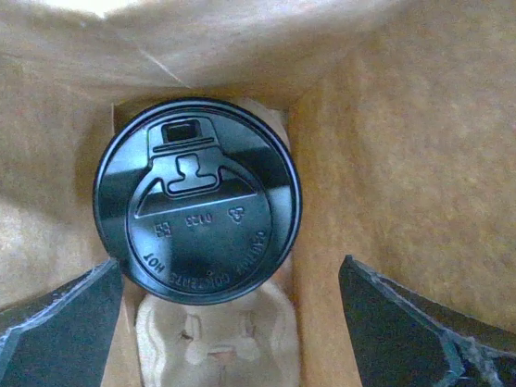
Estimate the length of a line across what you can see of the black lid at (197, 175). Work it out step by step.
Physical size ≈ 8.4 cm
Endpoints: (197, 98), (197, 304)
Size in pixels = 304 - 98 = 206 px
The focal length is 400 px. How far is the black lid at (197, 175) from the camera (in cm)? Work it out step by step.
Depth = focal length × physical size / size in pixels = 400 × 8.4 / 206 = 16.3 cm
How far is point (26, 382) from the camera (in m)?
0.080
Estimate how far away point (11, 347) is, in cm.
7.4
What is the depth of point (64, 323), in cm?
9.7
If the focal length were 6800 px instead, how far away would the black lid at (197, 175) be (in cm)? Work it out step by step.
Depth = focal length × physical size / size in pixels = 6800 × 8.4 / 206 = 277.3 cm
